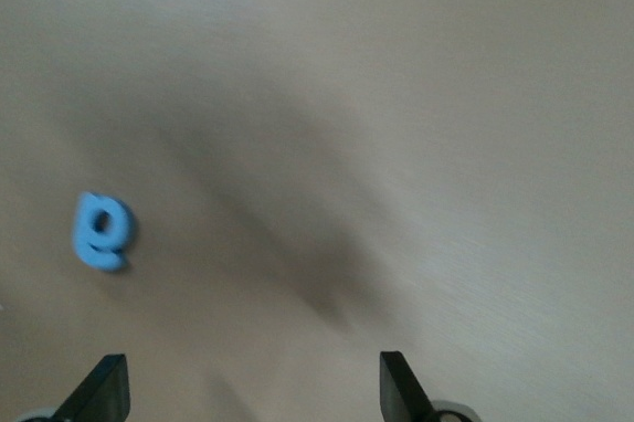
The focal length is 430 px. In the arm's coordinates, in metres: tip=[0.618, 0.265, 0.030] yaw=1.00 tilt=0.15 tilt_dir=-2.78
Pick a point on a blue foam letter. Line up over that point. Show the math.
Blue foam letter: pixel (102, 231)
Spot straight below the gripper: (267, 330)
Error right in the image ≈ -0.077 m
Error up in the image ≈ 0.047 m
Image right, in the arm's axes = (cos(yaw), sin(yaw)) = (cos(1.00), sin(1.00)) = (0.540, 0.841)
Image up, in the arm's axes = (-sin(yaw), cos(yaw)) = (-0.841, 0.540)
Move = error right · image right + error up · image up = -0.077 · (0.540, 0.841) + 0.047 · (-0.841, 0.540) = (-0.081, -0.039) m
Goal = tip + move = (0.618, 0.265) + (-0.081, -0.039) = (0.537, 0.226) m
Distance to move = √((-0.081)² + (-0.039)²) = 0.090 m
Lined up to begin with (within 0.02 m)? 0.090 ≥ 0.02, so no
